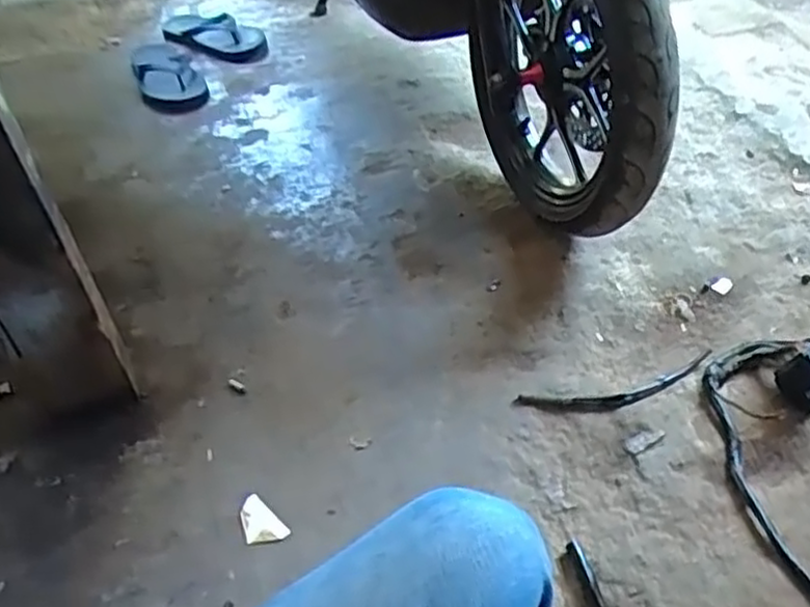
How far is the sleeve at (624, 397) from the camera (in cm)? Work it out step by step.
Edge pixels: (513, 403), (709, 355)
True span ≈ 26.4 cm
Apparent span = sqrt((709 - 513)^2 + (403 - 355)^2) = 202 px
Focal length ≈ 760 px
Distance = focal length * true span / apparent span = 760 * 26.4 / 202 = 99.3 cm
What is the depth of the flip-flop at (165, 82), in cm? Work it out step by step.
Edge pixels: (135, 77), (204, 78)
True span ≈ 14.6 cm
Apparent span = sqrt((204 - 135)^2 + (78 - 77)^2) = 69 px
Distance = focal length * true span / apparent span = 760 * 14.6 / 69 = 160.8 cm
